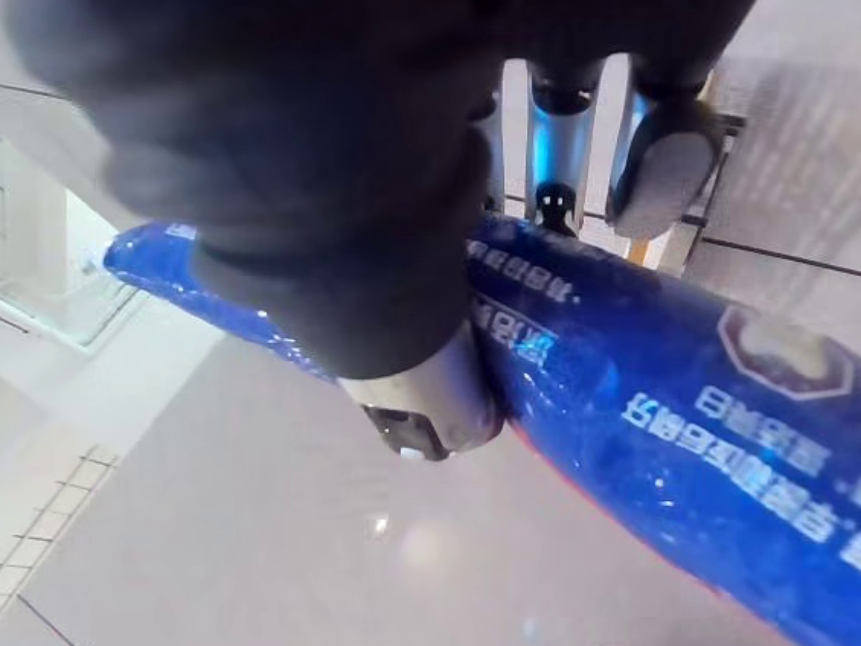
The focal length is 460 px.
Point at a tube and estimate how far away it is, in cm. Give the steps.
Pixel: (715, 390)
Opposite edges: (661, 552), (792, 328)
Size in pixels = sqrt((792 - 661)**2 + (552 - 328)**2) = 259 px
True size ~ 4.7 cm
Distance = focal length * true size / size in pixels = 460 * 4.7 / 259 = 8.3 cm
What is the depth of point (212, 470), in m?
0.95
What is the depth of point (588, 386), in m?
0.09
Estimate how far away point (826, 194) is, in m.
0.38
